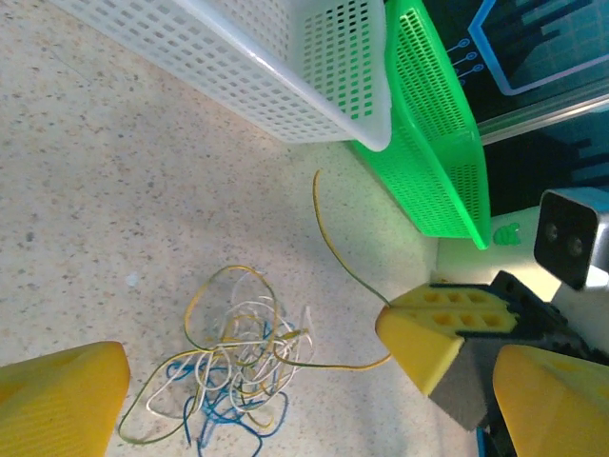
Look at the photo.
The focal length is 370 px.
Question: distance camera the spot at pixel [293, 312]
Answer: 36.1cm

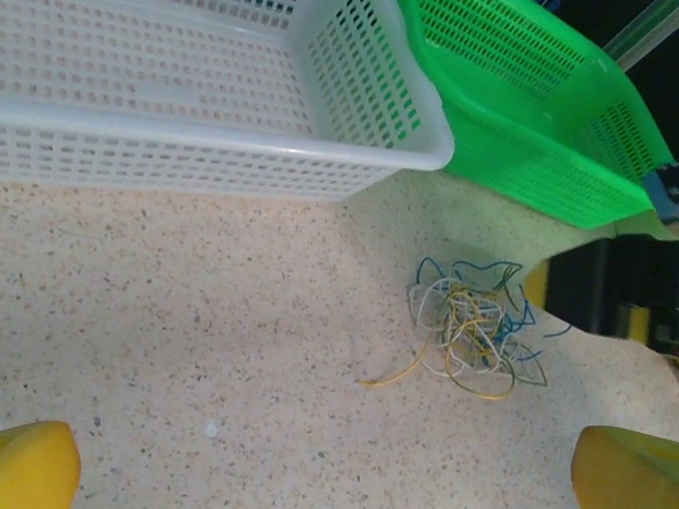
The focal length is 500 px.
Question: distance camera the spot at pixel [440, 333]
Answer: 41.6cm

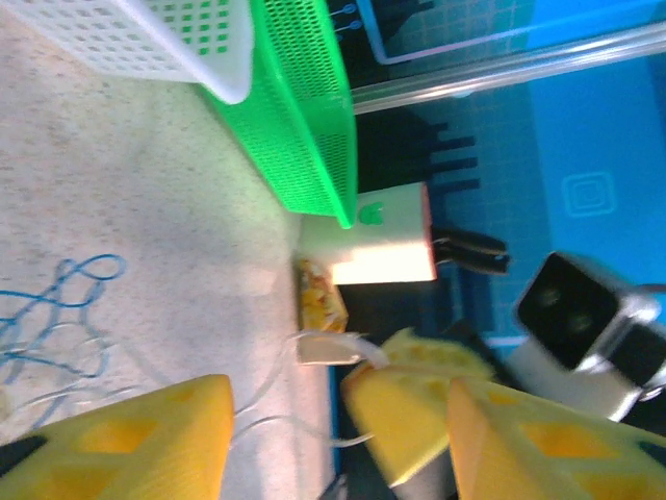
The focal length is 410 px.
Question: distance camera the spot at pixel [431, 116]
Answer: 80.9cm

